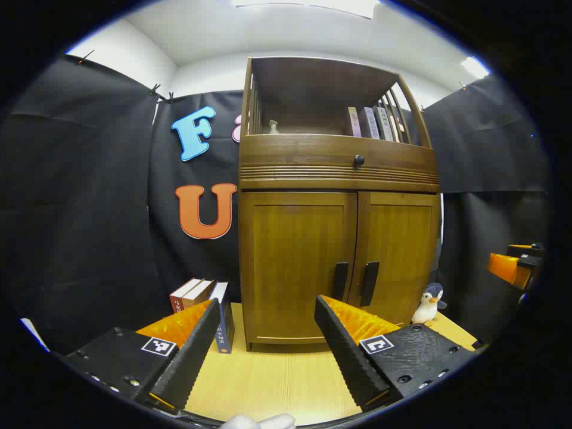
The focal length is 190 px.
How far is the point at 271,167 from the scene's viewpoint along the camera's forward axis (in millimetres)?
404

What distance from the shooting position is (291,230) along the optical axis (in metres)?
0.415

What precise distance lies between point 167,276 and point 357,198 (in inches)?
37.82

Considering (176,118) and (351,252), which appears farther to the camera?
(176,118)

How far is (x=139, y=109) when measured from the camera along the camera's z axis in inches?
23.79

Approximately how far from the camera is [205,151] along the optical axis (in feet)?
2.682

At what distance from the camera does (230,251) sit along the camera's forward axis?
838 millimetres

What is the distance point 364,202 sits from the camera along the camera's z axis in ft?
1.349

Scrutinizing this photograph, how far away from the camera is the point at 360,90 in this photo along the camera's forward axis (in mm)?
571

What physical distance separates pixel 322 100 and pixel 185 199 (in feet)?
2.660

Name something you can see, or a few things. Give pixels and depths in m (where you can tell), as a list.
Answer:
- small penguin toy (428, 304)
- brown wooden shoe cabinet (336, 172): 0.404 m
- round knob (359, 159): 0.393 m
- black vertical handle (339, 279): 0.416 m

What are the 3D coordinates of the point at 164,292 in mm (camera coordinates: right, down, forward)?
(-638, 477, 786)

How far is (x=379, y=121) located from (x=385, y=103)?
0.421ft

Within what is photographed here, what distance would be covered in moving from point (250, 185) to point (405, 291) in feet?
1.722

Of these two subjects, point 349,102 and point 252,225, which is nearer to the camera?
point 252,225

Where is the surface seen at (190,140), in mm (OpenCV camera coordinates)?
(-468, -425, 807)

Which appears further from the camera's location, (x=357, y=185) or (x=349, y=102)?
(x=349, y=102)

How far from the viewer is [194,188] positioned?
0.820 m
